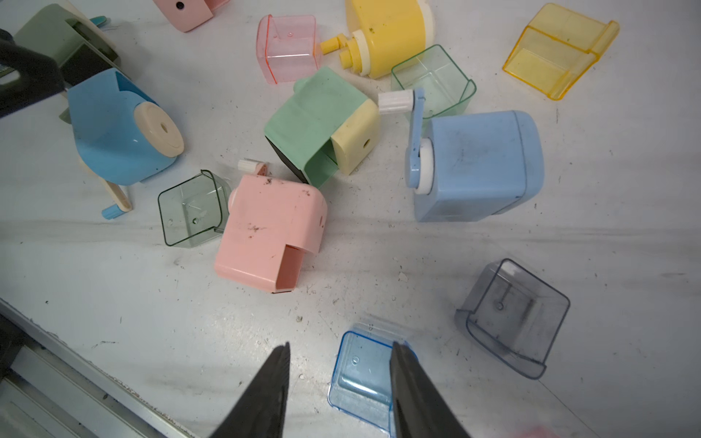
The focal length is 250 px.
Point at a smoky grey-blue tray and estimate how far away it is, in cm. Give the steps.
Pixel: (512, 318)
Endpoints: (492, 354), (541, 280)
Apparent size = √((541 - 492)² + (354 - 280)²) = 89 px
Physical size ≈ 6.5 cm
Depth = focal length × physical size / apparent size = 250 × 6.5 / 89 = 18.3 cm
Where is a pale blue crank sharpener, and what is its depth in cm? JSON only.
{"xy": [478, 163], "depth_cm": 14.5}
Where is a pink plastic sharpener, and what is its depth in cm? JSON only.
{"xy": [266, 228], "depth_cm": 17.6}
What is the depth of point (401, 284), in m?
0.21
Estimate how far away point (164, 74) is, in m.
0.28
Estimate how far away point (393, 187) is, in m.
0.23
